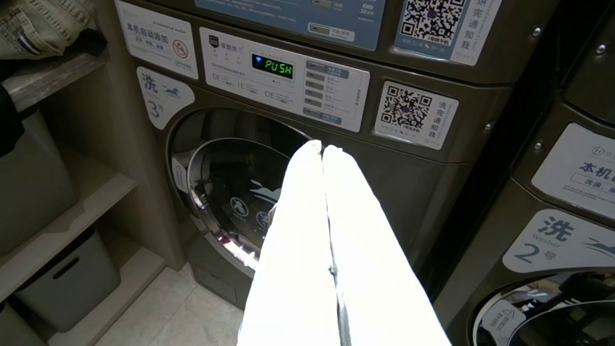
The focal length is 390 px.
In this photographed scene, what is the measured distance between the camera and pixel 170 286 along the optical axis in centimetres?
136.0

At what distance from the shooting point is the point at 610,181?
19.40 inches

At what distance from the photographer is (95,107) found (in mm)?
956

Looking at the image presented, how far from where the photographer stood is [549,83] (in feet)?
1.670

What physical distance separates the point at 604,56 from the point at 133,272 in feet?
4.561

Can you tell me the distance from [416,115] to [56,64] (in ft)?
2.180

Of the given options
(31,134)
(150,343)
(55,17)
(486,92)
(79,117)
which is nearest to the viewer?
(486,92)

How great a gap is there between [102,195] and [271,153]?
0.611 meters

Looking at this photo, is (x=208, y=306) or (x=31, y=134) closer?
(x=31, y=134)

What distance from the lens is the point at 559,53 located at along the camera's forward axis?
0.495 meters

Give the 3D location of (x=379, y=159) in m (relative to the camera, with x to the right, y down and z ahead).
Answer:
(0.113, -0.021, 0.640)

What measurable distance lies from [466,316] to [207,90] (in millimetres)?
666

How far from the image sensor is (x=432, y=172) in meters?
0.617

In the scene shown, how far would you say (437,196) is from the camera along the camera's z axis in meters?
0.647

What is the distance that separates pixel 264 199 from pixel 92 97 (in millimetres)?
500

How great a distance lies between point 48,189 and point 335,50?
0.807 meters

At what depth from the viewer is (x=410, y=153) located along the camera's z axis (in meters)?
0.611

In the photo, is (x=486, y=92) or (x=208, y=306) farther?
(x=208, y=306)

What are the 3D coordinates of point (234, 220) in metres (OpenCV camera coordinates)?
(-0.186, 0.119, 0.968)

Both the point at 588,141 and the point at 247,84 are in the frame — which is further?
the point at 247,84

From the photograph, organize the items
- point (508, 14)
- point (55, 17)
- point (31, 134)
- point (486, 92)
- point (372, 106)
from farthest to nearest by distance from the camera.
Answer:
point (31, 134)
point (55, 17)
point (372, 106)
point (486, 92)
point (508, 14)

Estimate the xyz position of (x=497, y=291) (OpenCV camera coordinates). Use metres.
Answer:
(0.335, 0.210, 0.708)

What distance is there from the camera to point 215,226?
101.7 centimetres
